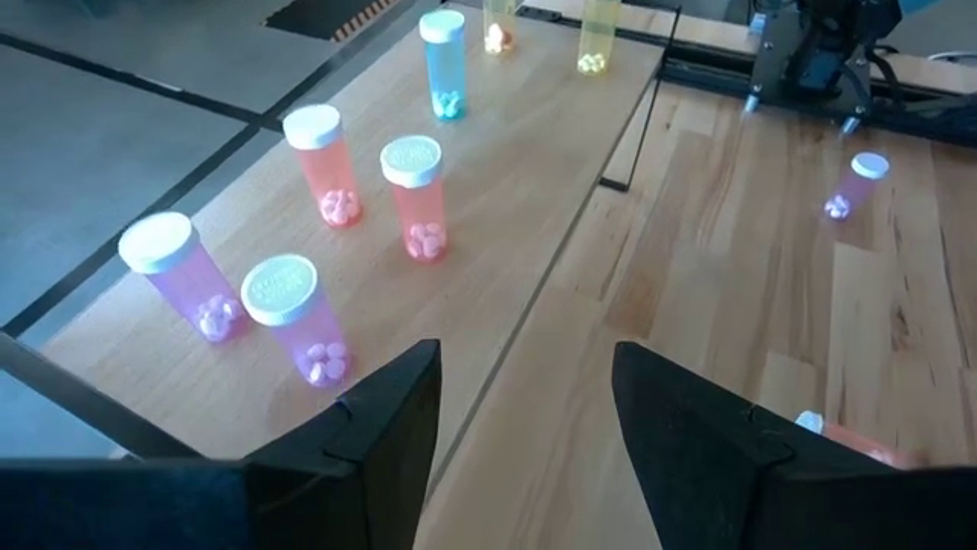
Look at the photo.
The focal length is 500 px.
Prompt: If the yellow bottle at (602, 25)'s image x-coordinate (increasing rightward) were mistakenly reported using the white cap at (161, 239)'s, would the value be too small or too large?
Response: Too small.

Prompt: If a gradient fades the image to black at its top edge, which of the white cap at (161, 239) or the yellow bottle at (602, 25) would be dimmed more?
Response: The yellow bottle.

Prompt: If the true camera distance of the white cap at (161, 239) were mistakenly recorded as the distance of the yellow bottle at (602, 25), would the recorded value for the yellow bottle at (602, 25) be too low or too high?
Response: Too low.

Prompt: If the robot visits the white cap at (161, 239) first and then the yellow bottle at (602, 25), which way does it travel between them, left or right?
Response: Right.

Prompt: Which would a tape measure from the camera show a smaller reading for, the yellow bottle at (602, 25) or the white cap at (161, 239)?
Response: The white cap.

